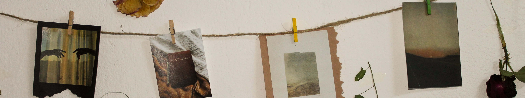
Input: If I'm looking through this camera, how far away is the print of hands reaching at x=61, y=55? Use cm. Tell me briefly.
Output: Depth: 47.2 cm.
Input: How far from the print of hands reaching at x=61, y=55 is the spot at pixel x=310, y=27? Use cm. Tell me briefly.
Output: Looks like 36.4 cm.
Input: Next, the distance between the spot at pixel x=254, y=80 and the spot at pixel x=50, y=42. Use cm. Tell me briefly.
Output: About 30.3 cm, straight-line.
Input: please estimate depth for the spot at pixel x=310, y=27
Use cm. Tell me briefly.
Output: Its depth is about 45.5 cm.
